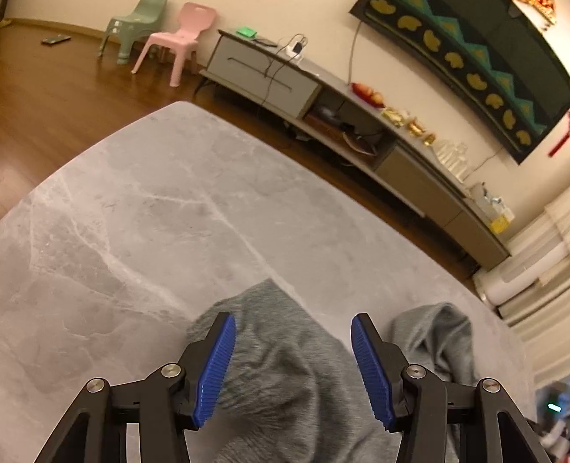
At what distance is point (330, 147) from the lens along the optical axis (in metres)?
1.422

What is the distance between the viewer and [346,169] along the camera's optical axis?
1.604m

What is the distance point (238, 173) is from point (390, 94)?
56.17 inches

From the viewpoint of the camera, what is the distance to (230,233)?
334mm

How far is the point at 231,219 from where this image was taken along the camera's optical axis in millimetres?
350

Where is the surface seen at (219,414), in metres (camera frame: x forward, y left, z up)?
(0.195, 0.059, -0.160)

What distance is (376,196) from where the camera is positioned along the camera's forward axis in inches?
63.99

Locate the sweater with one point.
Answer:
(295, 387)

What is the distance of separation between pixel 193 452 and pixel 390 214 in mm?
1625

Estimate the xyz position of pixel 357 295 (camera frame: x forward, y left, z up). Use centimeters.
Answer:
(37.0, -10.3, -9.0)

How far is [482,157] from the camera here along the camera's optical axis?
1428mm

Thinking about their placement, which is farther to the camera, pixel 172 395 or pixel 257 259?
pixel 257 259

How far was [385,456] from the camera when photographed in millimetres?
209

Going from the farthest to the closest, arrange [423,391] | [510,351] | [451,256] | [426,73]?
1. [451,256]
2. [426,73]
3. [510,351]
4. [423,391]

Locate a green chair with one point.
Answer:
[134, 22]

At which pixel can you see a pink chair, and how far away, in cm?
(177, 44), 122.8 cm

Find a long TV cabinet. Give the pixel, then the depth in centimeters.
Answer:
(337, 105), 148.8 centimeters

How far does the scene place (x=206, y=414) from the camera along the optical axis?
0.065 meters

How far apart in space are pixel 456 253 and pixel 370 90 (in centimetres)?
126.6

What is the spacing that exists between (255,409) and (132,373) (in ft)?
0.370

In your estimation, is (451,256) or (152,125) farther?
(451,256)
